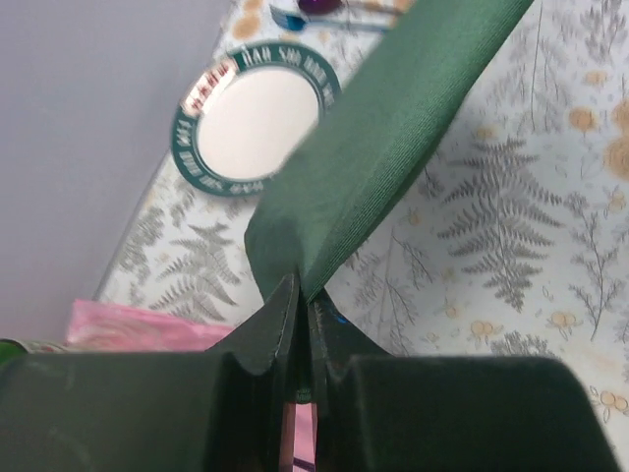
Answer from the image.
Input: 5 centimeters: is the spot at pixel [71, 434] farther than that from the camera? (Y/N)
Output: N
Input: Quick one: depth of the spot at pixel [184, 103] in cm?
Output: 45.6 centimeters
Input: Estimate the camera's range to the spot at pixel [103, 52]. (Unit: cm)
Output: 38.2 centimeters
Input: What's the distance between the spot at pixel [552, 181] and the spot at pixel [376, 327] in cm?
Output: 19.9 centimeters
